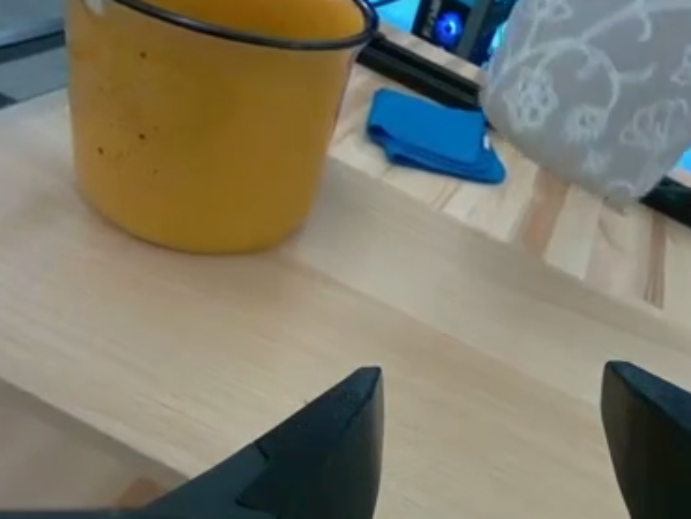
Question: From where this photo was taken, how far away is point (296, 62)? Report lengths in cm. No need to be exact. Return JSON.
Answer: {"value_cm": 21}

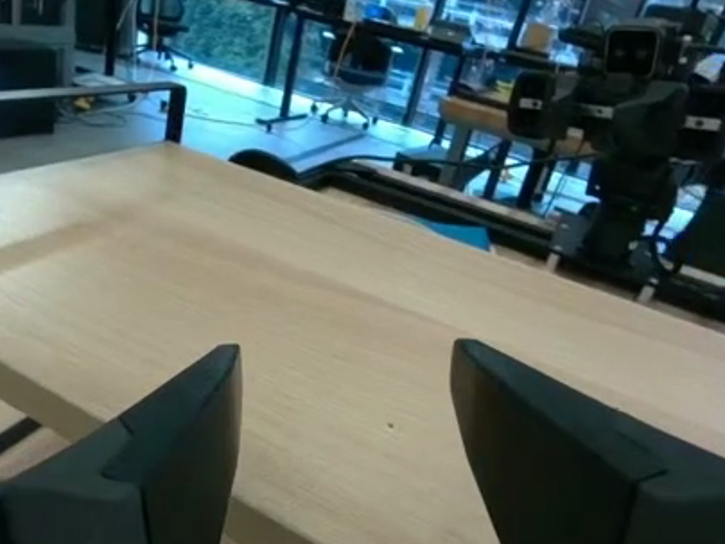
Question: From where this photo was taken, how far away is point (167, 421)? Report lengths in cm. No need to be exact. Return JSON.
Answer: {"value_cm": 7}

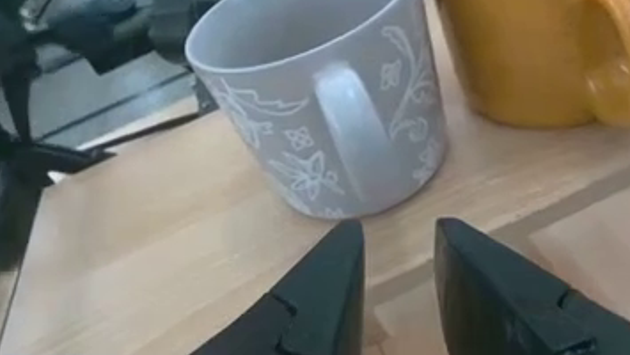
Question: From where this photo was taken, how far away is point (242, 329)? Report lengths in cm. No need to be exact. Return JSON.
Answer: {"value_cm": 7}

